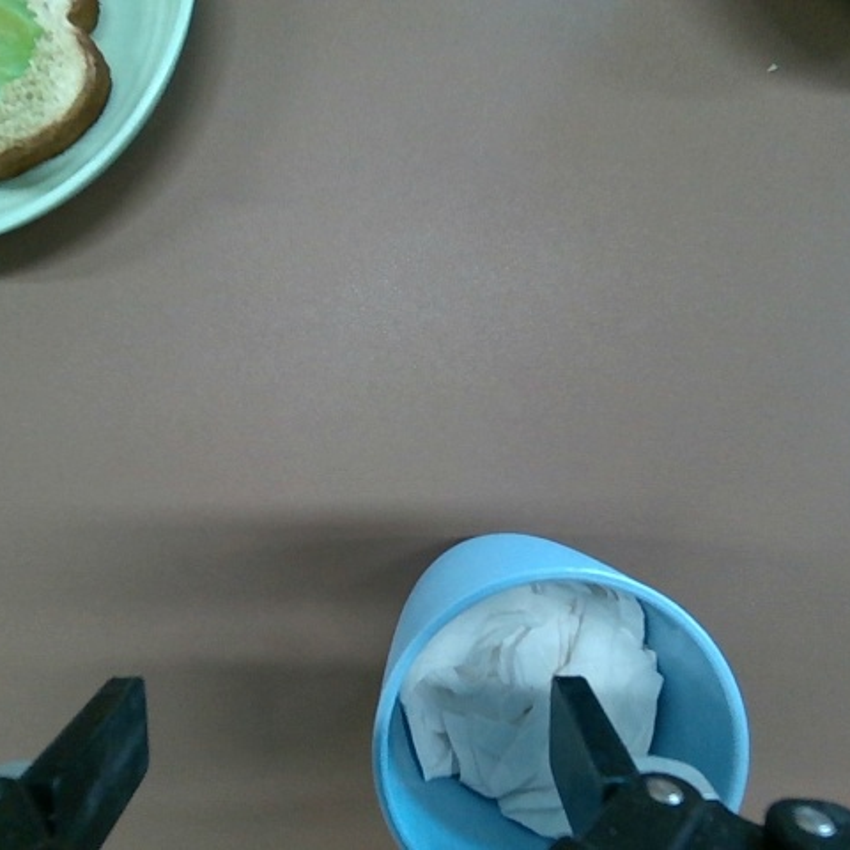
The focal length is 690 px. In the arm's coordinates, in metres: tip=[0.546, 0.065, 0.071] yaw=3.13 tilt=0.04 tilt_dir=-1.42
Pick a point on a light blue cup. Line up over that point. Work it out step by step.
Light blue cup: pixel (700, 721)
Going straight down, the gripper lands at: (366, 596)
Gap right in the image ~ 0.084 m
Gap up in the image ~ -0.009 m
Image right, in the arm's axes = (cos(yaw), sin(yaw)) = (cos(3.13), sin(3.13)) = (-1.000, 0.012)
Image up, in the arm's axes = (-sin(yaw), cos(yaw)) = (-0.012, -1.000)
Move = gap right * image right + gap up * image up = 0.084 * (-1.000, 0.012) + (-0.009) * (-0.012, -1.000) = (-0.084, 0.010) m
New position = tip + move = (0.546, 0.065) + (-0.084, 0.010) = (0.462, 0.075) m
Distance to move = sqrt((-0.084)**2 + 0.010**2) = 0.085 m
Lined up already (within 0.02 m)? 0.085 >= 0.02, so no
